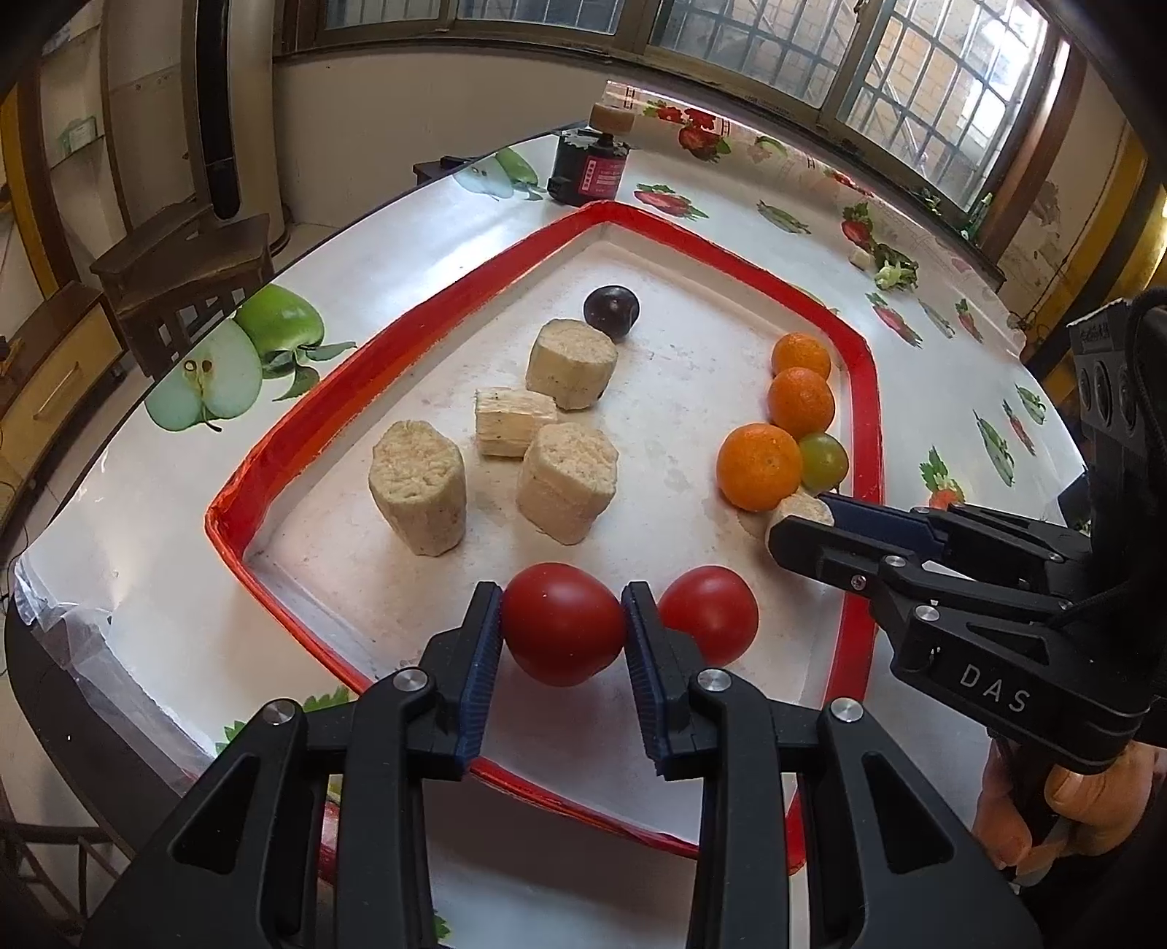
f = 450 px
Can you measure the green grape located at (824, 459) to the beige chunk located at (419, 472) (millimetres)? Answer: 168
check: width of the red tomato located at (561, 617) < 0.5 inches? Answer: No.
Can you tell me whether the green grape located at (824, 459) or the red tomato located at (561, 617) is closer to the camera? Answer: red tomato
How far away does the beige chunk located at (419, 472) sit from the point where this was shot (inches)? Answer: 4.6
